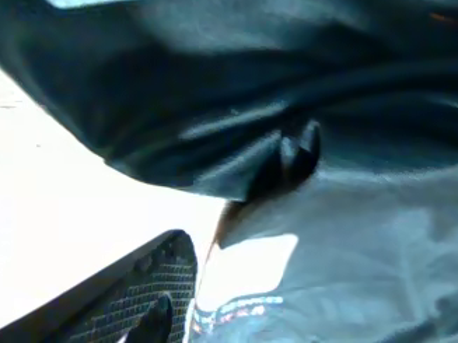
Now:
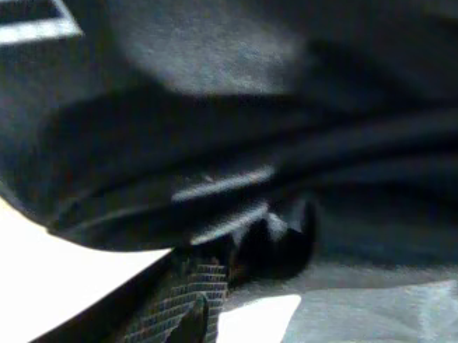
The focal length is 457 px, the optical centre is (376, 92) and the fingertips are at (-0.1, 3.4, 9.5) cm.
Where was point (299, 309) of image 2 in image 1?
[296, 251]
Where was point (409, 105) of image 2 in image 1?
[389, 57]
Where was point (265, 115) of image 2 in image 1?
[276, 65]
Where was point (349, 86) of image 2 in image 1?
[341, 43]
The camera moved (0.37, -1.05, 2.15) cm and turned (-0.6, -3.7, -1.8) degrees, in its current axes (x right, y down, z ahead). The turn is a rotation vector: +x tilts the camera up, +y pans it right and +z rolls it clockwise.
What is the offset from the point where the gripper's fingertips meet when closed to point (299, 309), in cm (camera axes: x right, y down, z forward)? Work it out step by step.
Match in image 1: (296, 251)
Lens distortion: small
Corrected for the turn = (296, 251) rotated by (0.6, 3.7, 1.8) degrees = (322, 242)
Parallax in y = 242 - 309 = -67 px
Pixels from centre = 242 - 92 = 150 px
Depth = (focal length · move down - pixels from centre · move ahead) / parallax = (457 · (-1.05) - 150 · 2.15) / (-67) = (-479.85 - 322.5) / (-67) = -802.35 / (-67) = 12.0 cm
Right of the camera = (x - centre x) · depth / focal length = (299 - 376) · 12.0 / 457 = -2.0 cm
Down from the camera = (y - centre y) · depth / focal length = (309 - 92) · 12.0 / 457 = 5.7 cm
Offset = (right, down, depth) - fingertips = (-2.0, 5.7, 12.0) - (-0.1, 3.4, 9.5) = (-1.9, 2.3, 2.5) cm
Between the fingers? no
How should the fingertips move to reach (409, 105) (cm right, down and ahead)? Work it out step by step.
Match in image 1: (389, 57)
Lens distortion: small
Corrected for the turn = (389, 57) rotated by (0.6, 3.7, 1.8) degrees = (420, 53)
Parallax in y = 53 - 105 = -52 px
Pixels from centre = 53 - 92 = -39 px
Depth = (focal length · move down - pixels from centre · move ahead) / parallax = (457 · (-1.05) - (-39) · 2.15) / (-52) = (-479.85 - (-83.85)) / (-52) = -396 / (-52) = 7.6 cm
Right of the camera = (x - centre x) · depth / focal length = (409 - 376) · 7.6 / 457 = 0.5 cm
Down from the camera = (y - centre y) · depth / focal length = (105 - 92) · 7.6 / 457 = 0.2 cm
Offset = (right, down, depth) - fingertips = (0.5, 0.2, 7.6) - (-0.1, 3.4, 9.5) = (0.6, -3.2, -1.9) cm
Between the fingers? no
